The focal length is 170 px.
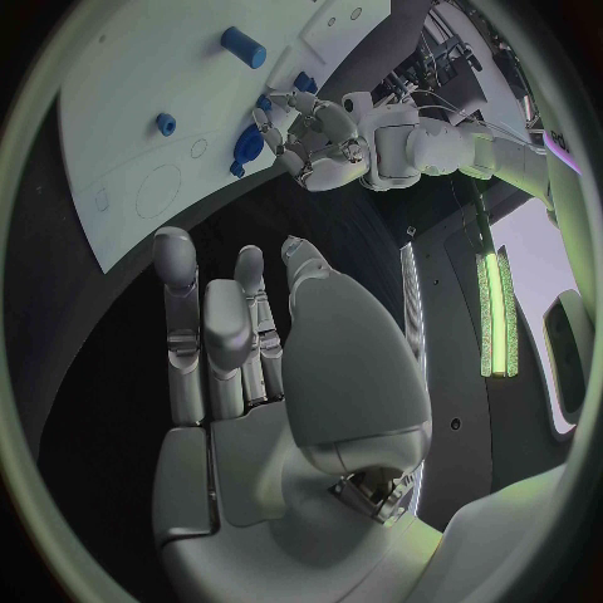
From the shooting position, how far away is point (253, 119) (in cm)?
18.8

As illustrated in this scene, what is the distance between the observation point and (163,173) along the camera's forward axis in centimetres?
13.3

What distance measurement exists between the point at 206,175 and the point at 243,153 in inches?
2.49

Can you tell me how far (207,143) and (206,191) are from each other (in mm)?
83

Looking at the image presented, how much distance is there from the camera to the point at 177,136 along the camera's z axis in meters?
0.113

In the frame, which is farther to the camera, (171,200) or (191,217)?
(191,217)

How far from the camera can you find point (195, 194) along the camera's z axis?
210 millimetres

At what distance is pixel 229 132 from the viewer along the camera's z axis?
0.173 metres

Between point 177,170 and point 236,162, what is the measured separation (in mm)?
112

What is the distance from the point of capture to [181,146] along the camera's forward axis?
0.127 meters

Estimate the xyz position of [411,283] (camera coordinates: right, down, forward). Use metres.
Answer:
(1.852, -0.230, 2.366)

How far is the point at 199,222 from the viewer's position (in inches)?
11.62

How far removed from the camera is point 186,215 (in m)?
0.242

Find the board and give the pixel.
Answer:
(140, 189)

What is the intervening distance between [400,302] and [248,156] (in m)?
2.579

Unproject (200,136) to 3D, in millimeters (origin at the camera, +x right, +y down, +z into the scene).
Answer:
(-110, -151, 139)
